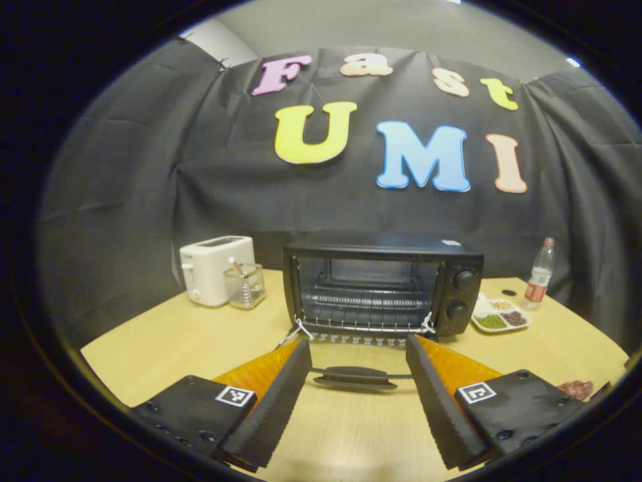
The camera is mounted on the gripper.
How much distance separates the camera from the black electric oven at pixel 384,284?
The camera is 21.4 inches from the black electric oven at pixel 384,284.
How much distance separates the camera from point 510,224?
The camera is 23.8 inches from point 510,224.
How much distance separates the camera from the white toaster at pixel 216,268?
The camera is 19.7 inches from the white toaster at pixel 216,268.
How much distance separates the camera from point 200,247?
The camera is 20.5 inches from point 200,247.
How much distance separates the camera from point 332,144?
The camera is 28.5 inches from point 332,144.
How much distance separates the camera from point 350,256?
The camera is 13.6 inches from point 350,256.
